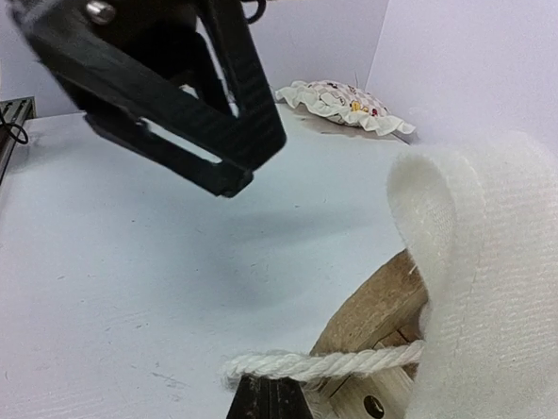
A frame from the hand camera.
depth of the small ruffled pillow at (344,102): 58 cm
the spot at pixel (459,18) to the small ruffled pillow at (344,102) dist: 31 cm
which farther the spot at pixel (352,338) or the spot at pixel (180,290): the spot at pixel (180,290)
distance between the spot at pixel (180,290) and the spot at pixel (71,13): 21 cm
